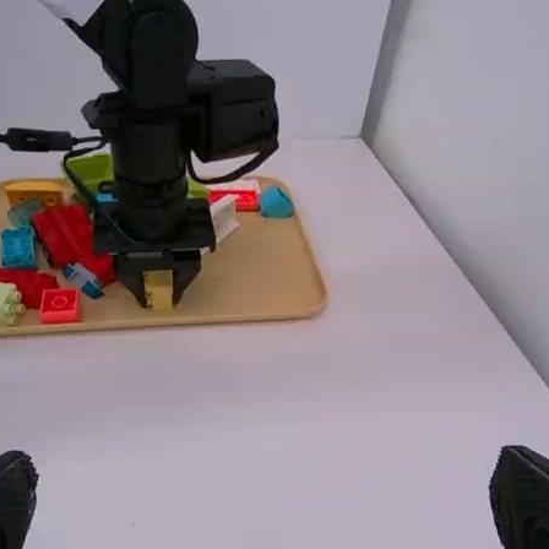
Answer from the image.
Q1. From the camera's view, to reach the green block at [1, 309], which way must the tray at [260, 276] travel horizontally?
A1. Left

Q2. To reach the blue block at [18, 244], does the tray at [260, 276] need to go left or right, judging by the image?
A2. Left

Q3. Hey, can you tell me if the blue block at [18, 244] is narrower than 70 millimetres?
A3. Yes

